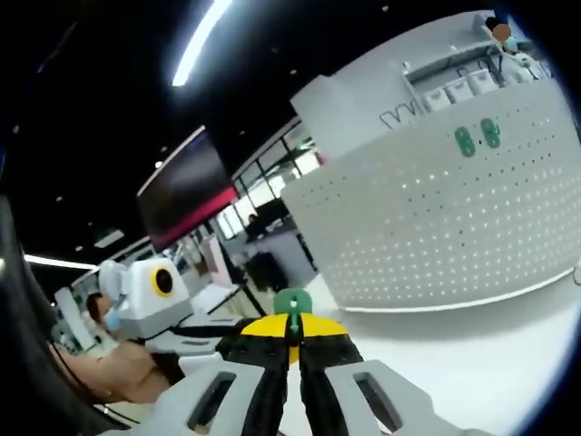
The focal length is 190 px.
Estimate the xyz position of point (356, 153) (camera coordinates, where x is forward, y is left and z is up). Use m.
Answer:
(0.303, -0.107, 0.123)

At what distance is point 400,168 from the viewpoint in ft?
0.87

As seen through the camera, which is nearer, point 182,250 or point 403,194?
point 403,194

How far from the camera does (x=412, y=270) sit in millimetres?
319

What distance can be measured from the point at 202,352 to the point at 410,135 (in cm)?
35.1

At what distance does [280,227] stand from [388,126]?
2157 millimetres

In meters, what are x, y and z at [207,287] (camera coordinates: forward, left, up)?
(0.976, 0.492, -0.358)

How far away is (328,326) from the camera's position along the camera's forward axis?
3.46 inches

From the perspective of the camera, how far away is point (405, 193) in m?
0.28

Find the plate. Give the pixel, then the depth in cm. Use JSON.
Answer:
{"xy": [454, 218], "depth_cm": 23.3}

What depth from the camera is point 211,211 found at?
701 millimetres

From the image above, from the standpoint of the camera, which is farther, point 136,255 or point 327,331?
point 136,255

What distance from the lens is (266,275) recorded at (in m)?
2.72

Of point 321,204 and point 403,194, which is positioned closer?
point 403,194

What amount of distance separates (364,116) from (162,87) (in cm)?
261.2

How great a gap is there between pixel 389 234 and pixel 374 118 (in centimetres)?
259.6

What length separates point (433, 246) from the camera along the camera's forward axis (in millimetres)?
275

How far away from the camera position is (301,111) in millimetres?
2709
